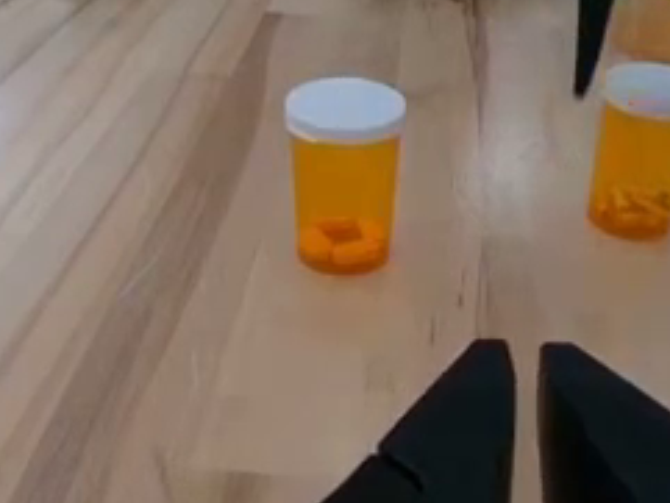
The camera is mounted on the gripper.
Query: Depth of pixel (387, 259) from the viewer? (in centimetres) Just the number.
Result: 38.1
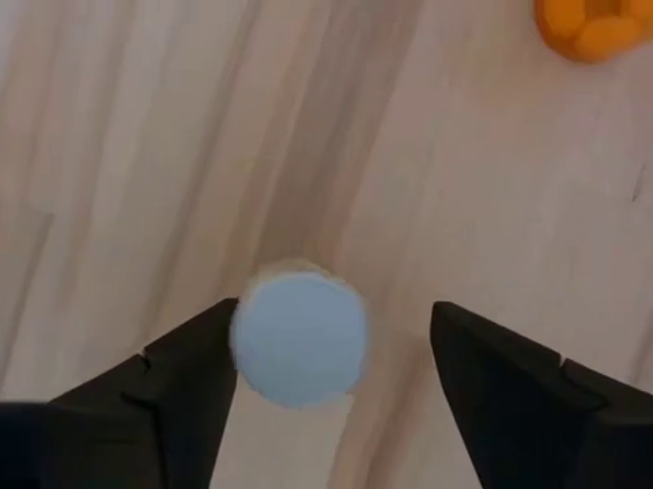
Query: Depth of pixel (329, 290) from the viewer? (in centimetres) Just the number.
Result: 8.5
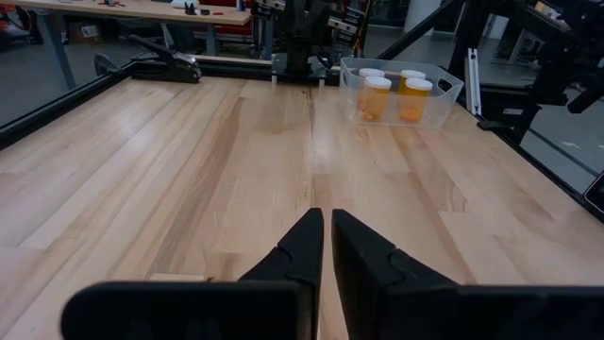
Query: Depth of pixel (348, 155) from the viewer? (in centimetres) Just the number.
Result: 45.2
